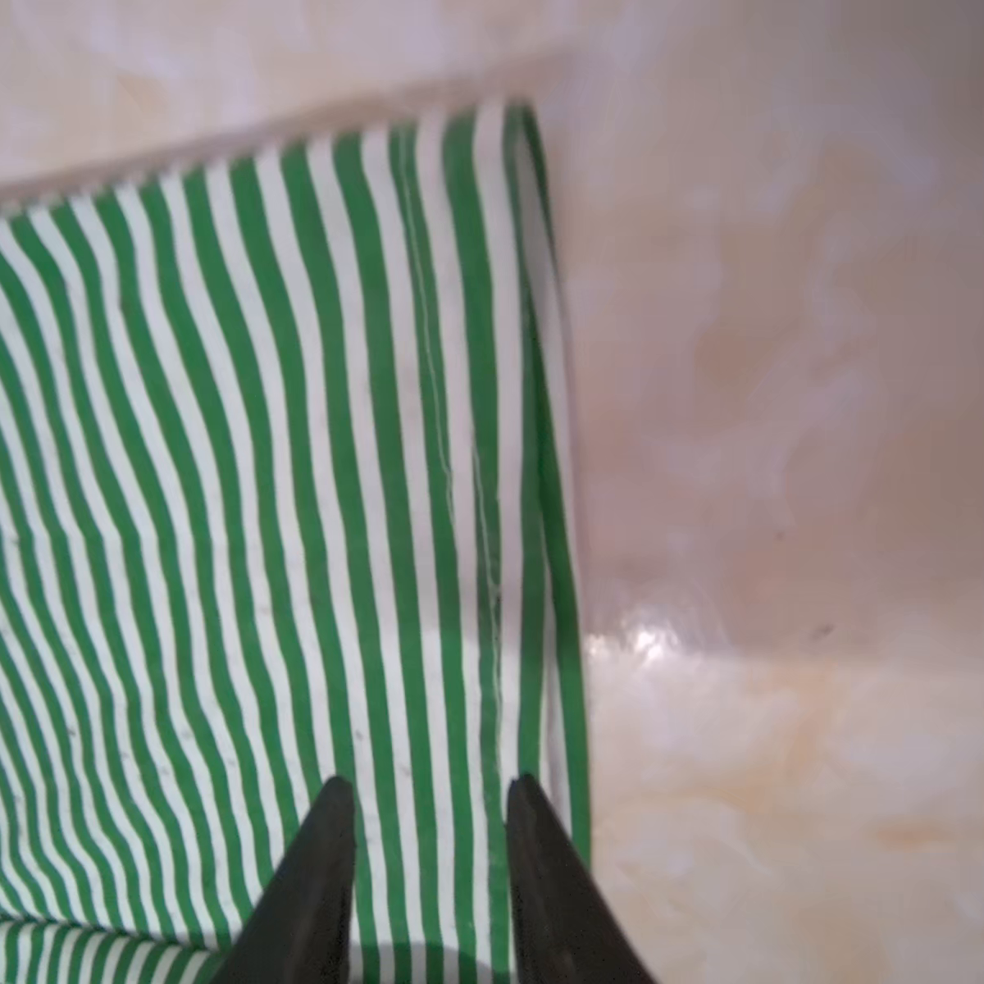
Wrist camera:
How far must you still advance to be level with the striped cloth at (111, 541)? A rough figure will do. Say it as you would aloud.
Answer:
Five centimetres.
Align with the striped cloth at (111, 541): left or right?
Answer:
Left.
The striped cloth at (111, 541) - up or down from the tool axis in the wrist image?
Answer:
Up.
